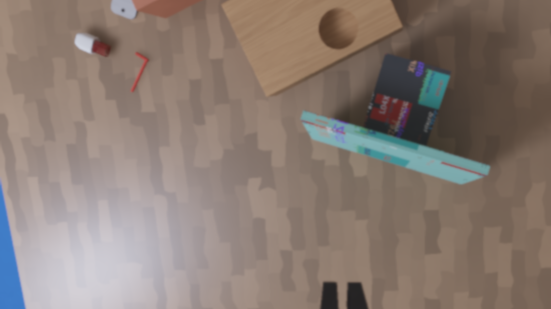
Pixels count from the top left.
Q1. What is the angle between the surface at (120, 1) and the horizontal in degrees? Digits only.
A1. 0

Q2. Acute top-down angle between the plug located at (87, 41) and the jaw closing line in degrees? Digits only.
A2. 21

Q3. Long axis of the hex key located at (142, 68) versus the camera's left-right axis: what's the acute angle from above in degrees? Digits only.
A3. 60

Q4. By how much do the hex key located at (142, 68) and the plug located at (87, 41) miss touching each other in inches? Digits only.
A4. 1

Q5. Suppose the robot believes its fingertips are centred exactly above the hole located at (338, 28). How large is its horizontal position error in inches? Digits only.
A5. 5

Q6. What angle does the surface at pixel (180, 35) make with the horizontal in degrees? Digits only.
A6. 0

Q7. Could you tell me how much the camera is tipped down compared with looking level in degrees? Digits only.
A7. 72

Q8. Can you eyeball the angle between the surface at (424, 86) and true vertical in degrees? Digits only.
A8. 90

